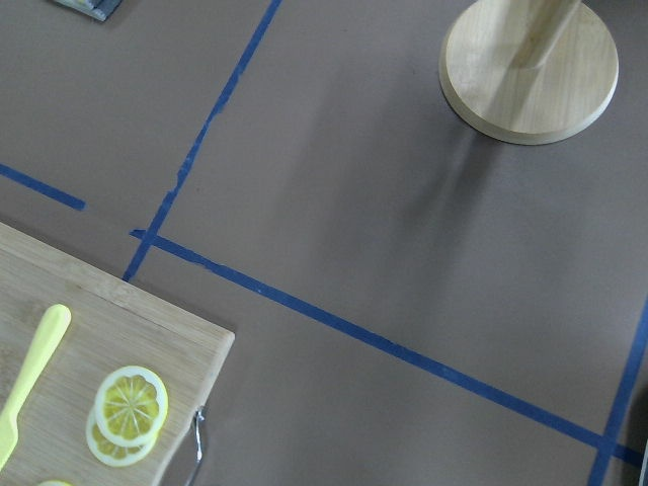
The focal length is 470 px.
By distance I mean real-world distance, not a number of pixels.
Distance from pixel (x=522, y=251) to pixel (x=216, y=166)?
Answer: 0.27 m
How far is it from pixel (x=503, y=73) over to pixel (x=391, y=66)?
Answer: 0.10 m
Which is the more distant of pixel (x=216, y=166) and pixel (x=569, y=303)?
Answer: pixel (x=216, y=166)
Less than 1 m from the camera: is that where pixel (x=302, y=110) is?
Answer: yes
Find the distance between pixel (x=569, y=303) and pixel (x=302, y=110).
Answer: 0.28 m
What depth does the camera see pixel (x=77, y=282) at?
Answer: 0.40 m
depth of pixel (x=503, y=73)
Answer: 0.41 m
